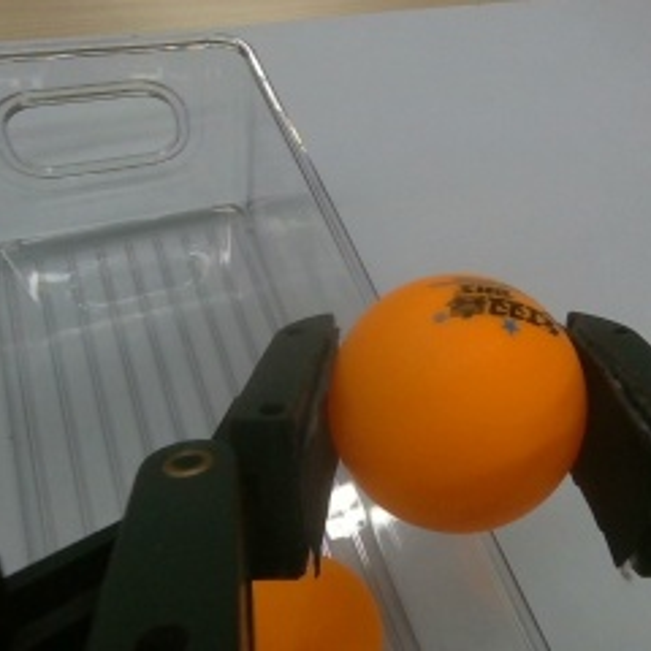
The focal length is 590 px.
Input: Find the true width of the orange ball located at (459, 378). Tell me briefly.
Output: To fit around the orange ball located at (459, 378), the fingers should spread 0.034 m.
